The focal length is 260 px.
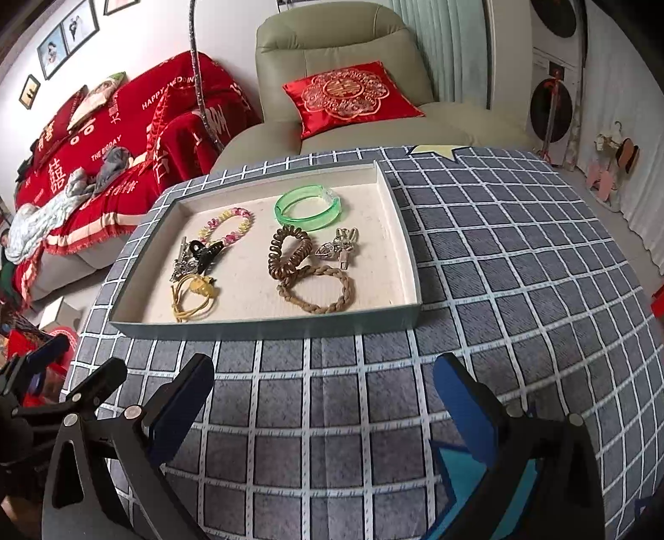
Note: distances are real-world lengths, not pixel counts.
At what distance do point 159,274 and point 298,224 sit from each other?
0.182 metres

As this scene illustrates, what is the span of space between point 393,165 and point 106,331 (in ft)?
1.477

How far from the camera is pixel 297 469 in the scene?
0.426 ft

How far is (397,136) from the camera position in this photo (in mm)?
634

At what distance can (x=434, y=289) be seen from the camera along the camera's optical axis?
0.206 meters

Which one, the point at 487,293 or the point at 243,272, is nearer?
the point at 487,293

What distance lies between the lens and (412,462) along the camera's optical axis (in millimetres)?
124

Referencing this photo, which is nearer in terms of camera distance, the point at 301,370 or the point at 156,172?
the point at 301,370

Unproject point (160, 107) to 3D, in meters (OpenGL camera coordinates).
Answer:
(-0.660, 0.652, -0.707)

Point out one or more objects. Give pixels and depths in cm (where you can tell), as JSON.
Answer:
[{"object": "braided brown band", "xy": [317, 289]}, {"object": "blue star sticker", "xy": [470, 467], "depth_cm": 11.1}, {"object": "yellow cord hair tie", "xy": [194, 296]}, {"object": "checked tablecloth", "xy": [520, 268], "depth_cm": 20.5}, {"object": "pink-yellow bead bracelet", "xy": [230, 224]}, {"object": "brown coil hair tie", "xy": [287, 251]}]

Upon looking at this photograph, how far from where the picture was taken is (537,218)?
24.8cm

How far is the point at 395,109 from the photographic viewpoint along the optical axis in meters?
0.729

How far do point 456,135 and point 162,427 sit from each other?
0.811 meters

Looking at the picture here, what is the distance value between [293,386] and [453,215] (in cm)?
23.7

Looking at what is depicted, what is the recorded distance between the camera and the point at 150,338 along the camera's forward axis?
0.677 feet

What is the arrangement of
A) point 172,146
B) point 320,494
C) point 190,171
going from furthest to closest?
point 190,171
point 172,146
point 320,494

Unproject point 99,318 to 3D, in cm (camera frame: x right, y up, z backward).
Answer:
(-30.6, -6.0, -23.7)

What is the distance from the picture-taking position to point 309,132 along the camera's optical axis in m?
0.764
